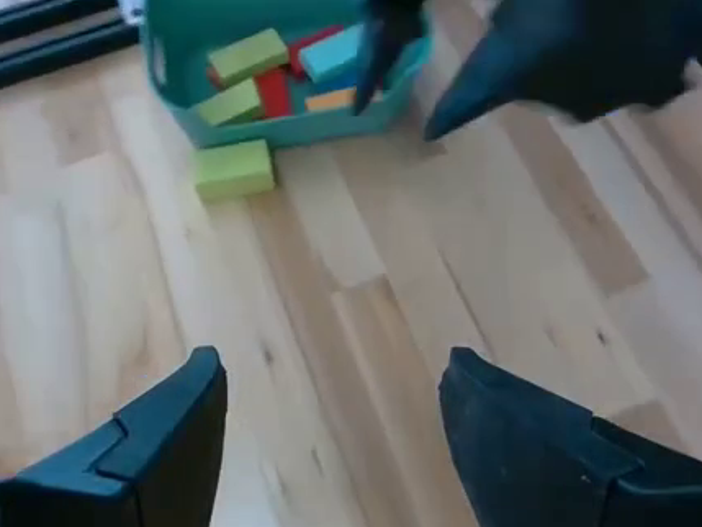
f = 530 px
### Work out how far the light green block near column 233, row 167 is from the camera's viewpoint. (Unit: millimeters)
Around 403 mm

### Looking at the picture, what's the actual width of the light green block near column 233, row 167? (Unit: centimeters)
Around 4 cm

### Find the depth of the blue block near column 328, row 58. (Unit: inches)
Around 17 in

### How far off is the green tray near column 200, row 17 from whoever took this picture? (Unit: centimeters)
Around 45 cm

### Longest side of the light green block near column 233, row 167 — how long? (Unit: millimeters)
Around 58 mm

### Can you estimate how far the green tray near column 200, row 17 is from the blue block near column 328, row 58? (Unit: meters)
Around 0.11 m

